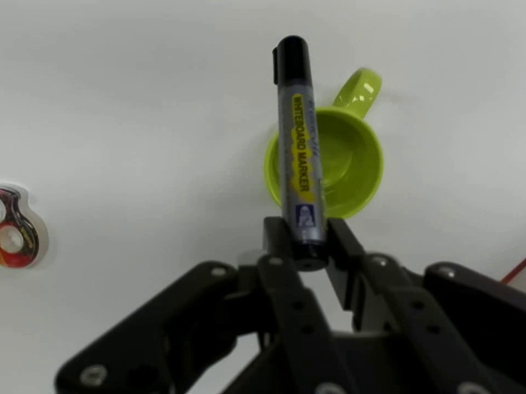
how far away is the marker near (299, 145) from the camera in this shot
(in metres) Around 0.182 m.
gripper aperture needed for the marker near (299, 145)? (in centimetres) Around 1.8 cm.
